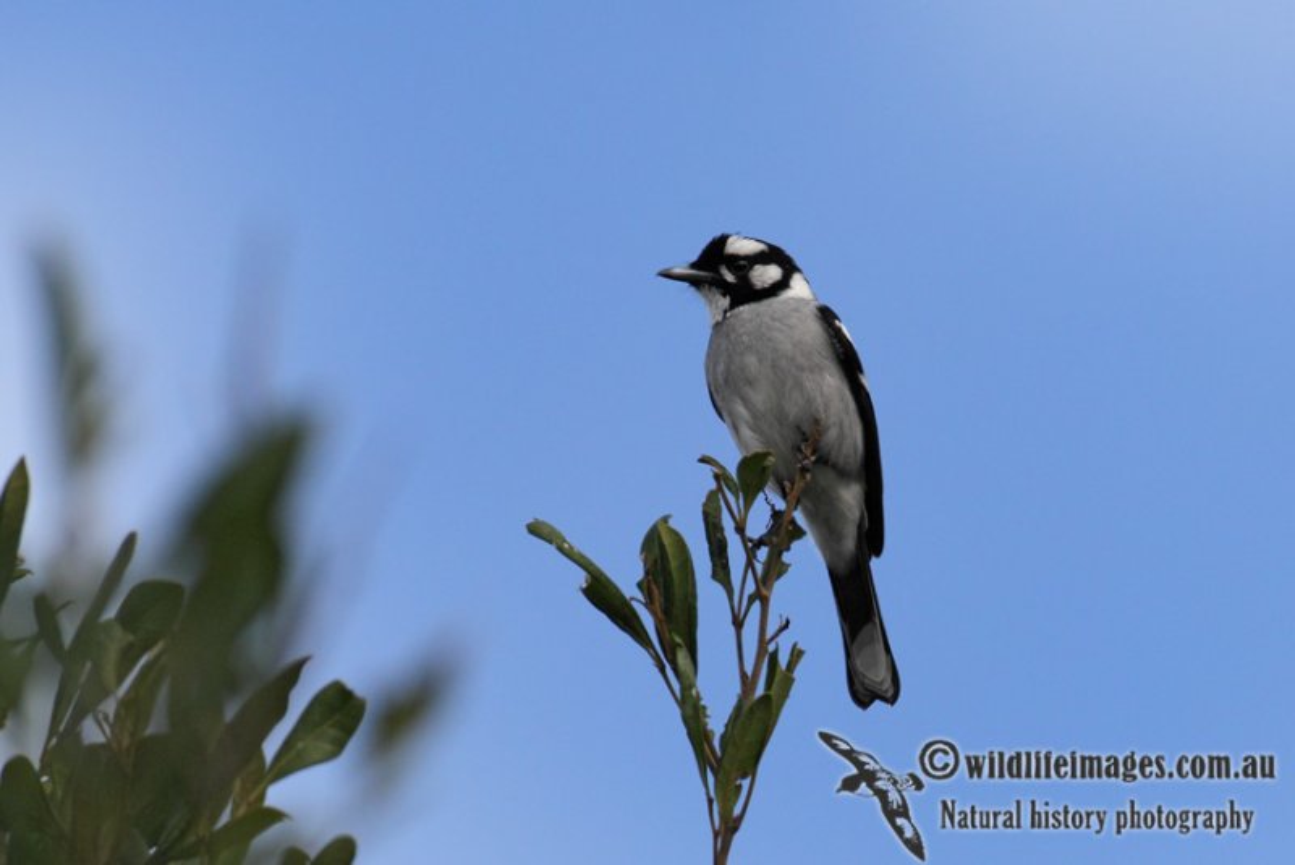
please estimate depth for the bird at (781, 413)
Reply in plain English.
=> Along the camera's viewing axis, the bird at (781, 413) is 0.679 metres out.
